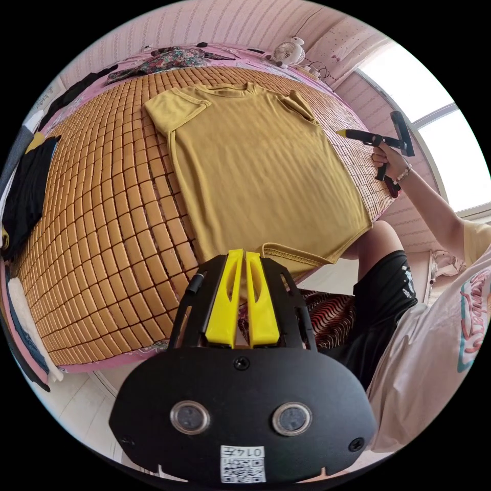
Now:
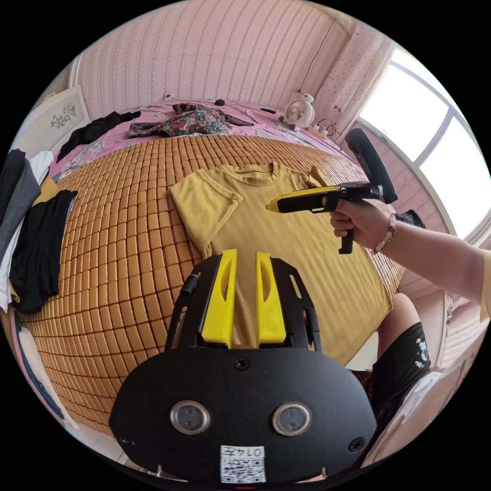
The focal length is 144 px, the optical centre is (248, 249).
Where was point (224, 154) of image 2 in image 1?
[199, 78]
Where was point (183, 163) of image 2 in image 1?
[158, 88]
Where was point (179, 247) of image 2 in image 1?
[147, 139]
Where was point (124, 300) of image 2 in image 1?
[95, 188]
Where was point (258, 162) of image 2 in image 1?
[232, 83]
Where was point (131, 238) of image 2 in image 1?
[107, 143]
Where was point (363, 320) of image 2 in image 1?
[337, 220]
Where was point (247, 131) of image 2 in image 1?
[227, 63]
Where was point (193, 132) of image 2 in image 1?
[170, 67]
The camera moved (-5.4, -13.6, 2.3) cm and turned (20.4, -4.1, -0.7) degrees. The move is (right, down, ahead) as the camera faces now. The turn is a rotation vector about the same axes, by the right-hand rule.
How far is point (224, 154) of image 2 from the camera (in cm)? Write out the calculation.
In image 1: (199, 78)
Lens distortion: too large to triangulate
Depth by eye ≈ 43.0 cm
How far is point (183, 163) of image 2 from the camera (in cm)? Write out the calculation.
In image 1: (158, 88)
Lens distortion: too large to triangulate
Depth by eye ≈ 36.1 cm
